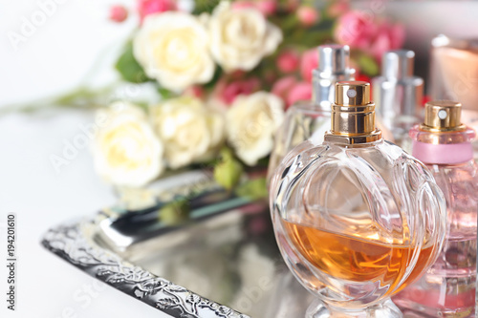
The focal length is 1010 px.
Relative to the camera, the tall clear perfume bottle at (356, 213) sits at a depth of 15 in.
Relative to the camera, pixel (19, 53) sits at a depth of 30 in.
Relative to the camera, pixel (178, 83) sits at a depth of 23 in.
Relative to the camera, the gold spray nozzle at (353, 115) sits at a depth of 15 in.
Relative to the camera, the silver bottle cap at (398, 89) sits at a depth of 19 in.
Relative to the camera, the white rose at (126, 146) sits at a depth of 22 in.
